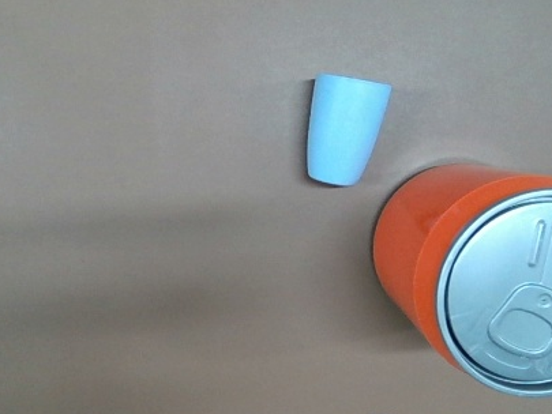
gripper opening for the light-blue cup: 7.1 cm
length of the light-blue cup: 11.2 cm
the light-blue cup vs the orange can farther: the light-blue cup
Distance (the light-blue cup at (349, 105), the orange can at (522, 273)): 22.5 cm
